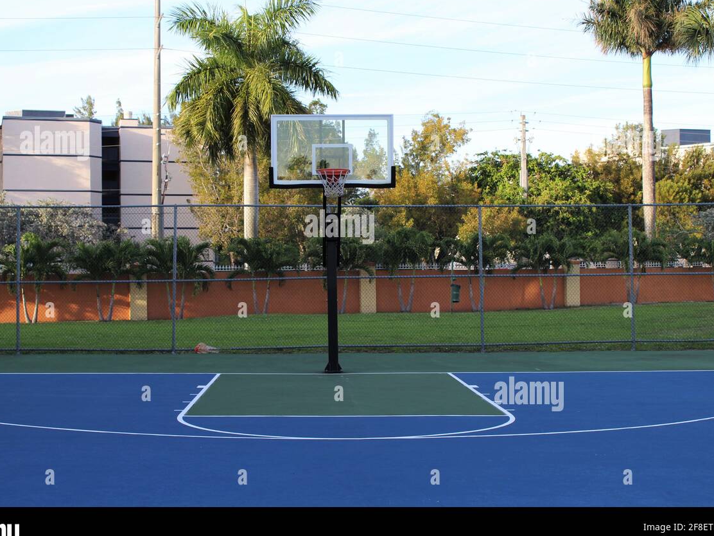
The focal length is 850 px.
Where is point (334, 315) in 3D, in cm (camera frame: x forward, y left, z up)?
(1416, 37, -80)

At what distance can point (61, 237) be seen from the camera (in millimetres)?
34587

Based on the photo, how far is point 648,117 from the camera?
116ft

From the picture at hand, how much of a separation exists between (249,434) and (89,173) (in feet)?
164

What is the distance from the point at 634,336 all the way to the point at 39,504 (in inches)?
557

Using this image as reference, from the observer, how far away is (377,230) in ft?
116

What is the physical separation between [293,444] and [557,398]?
14.9ft

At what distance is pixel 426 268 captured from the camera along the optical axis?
30.2 meters

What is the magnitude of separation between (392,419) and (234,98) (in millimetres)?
18539

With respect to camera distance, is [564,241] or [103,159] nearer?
[564,241]

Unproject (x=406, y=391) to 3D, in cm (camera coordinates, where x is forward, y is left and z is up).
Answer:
(1276, -75, -186)

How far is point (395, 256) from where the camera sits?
94.3 feet

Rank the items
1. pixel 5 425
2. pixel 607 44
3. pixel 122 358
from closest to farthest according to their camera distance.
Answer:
pixel 5 425
pixel 122 358
pixel 607 44

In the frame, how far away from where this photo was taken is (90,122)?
55871mm

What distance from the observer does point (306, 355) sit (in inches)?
685

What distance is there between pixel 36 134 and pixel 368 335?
4036 cm

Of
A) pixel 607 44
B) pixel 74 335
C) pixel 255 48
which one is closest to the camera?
pixel 74 335

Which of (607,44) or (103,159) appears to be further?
(103,159)

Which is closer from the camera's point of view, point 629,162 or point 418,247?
point 418,247

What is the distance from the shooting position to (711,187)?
57.9 m

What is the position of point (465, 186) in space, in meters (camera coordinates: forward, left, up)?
(46.05, -5.88, 4.45)

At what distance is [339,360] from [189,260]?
10513mm

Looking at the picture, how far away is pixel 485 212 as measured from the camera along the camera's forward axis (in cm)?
4157
